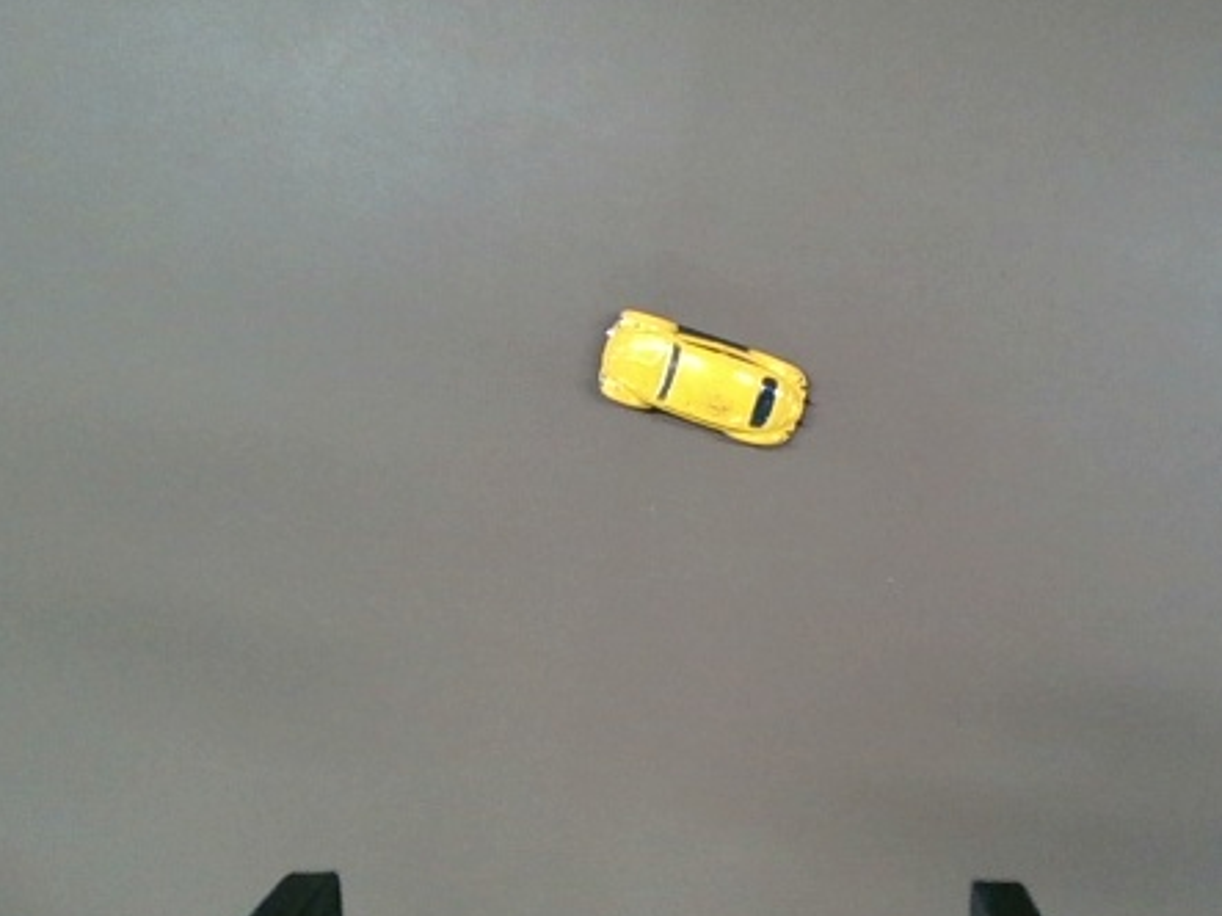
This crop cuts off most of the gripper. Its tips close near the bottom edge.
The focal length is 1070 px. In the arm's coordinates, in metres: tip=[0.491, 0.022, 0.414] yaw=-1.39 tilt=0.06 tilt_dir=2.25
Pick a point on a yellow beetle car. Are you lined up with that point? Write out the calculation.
Yellow beetle car: at (677, 371)
Going straight down, the gripper lands at: (746, 513)
Gap right in the picture ~ -0.033 m
Gap up in the picture ~ 0.077 m
Picture right, in the arm's axes = (cos(yaw), sin(yaw)) = (cos(-1.39), sin(-1.39)) = (0.180, -0.984)
Picture up, in the arm's axes = (-sin(yaw), cos(yaw)) = (0.984, 0.180)
Move = gap right * picture right + gap up * picture up = -0.033 * (0.180, -0.984) + 0.077 * (0.984, 0.180) = (0.070, 0.046) m
Goal = tip + move = (0.491, 0.022) + (0.070, 0.046) = (0.561, 0.068) m
Distance to move = sqrt(0.070**2 + 0.046**2) = 0.084 m
Lined up (within 0.02 m)? 0.084 >= 0.02, so no
